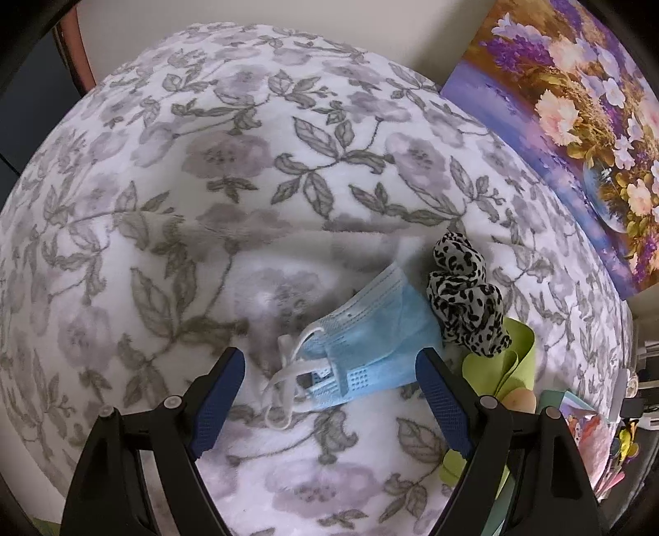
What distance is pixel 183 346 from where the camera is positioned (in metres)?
0.140

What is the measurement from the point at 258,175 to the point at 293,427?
180 millimetres

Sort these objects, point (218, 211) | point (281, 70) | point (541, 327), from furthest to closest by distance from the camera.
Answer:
1. point (281, 70)
2. point (541, 327)
3. point (218, 211)

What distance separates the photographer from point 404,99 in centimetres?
23.1

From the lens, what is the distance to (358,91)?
0.725ft

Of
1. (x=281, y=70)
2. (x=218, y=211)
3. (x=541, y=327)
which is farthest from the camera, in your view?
(x=281, y=70)

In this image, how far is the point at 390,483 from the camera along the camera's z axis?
0.460 ft

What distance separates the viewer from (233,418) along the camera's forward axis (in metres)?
0.136

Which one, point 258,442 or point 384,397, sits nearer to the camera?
point 258,442

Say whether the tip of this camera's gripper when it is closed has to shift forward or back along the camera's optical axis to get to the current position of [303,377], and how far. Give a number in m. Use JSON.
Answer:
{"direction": "forward", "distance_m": 0.019}

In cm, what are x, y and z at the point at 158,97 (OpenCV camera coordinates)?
(-19.7, -21.5, 18.3)

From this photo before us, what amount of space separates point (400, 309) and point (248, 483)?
0.508ft

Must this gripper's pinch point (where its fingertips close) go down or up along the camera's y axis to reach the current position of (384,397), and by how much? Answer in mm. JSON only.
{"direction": "down", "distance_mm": 42}

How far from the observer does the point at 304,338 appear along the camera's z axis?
0.136 metres

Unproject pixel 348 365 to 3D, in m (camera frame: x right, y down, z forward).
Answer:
(0.010, 0.041, 0.121)

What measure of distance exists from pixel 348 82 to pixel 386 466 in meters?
0.369

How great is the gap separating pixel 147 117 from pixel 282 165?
0.587 feet

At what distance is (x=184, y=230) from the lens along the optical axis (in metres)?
0.144

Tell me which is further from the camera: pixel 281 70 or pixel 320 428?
pixel 281 70

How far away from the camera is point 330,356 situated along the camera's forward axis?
12.9 cm

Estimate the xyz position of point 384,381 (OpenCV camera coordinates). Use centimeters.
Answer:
(3.0, 5.2, 12.7)

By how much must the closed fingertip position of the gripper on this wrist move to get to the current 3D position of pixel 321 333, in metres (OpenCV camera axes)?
(-0.004, -0.007, 0.008)

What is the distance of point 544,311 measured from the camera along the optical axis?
197 millimetres

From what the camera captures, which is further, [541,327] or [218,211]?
[541,327]

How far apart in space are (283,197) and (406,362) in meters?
0.138

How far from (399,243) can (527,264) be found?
151 millimetres

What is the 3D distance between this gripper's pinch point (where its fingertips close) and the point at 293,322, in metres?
0.035
